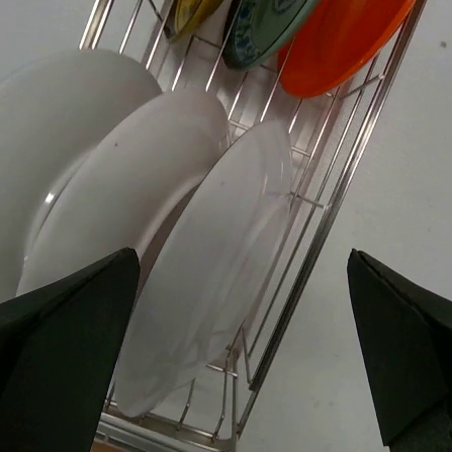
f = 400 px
Seen from the wrist camera, is moving the white plate at (199, 264) toward the orange plate at (356, 29) a move to the right or to the left?
Answer:
right
Which way, left or right, should the orange plate at (356, 29) be dragged across the image to reach the rack at (203, 416)?
Answer:
left
Seen from the camera, does the rack at (203, 416) have to move closer or farther to get over to the orange plate at (356, 29)?
Answer:
closer
In the picture, does the path from the orange plate at (356, 29) to the white plate at (199, 264) go down or up?
Answer:
down
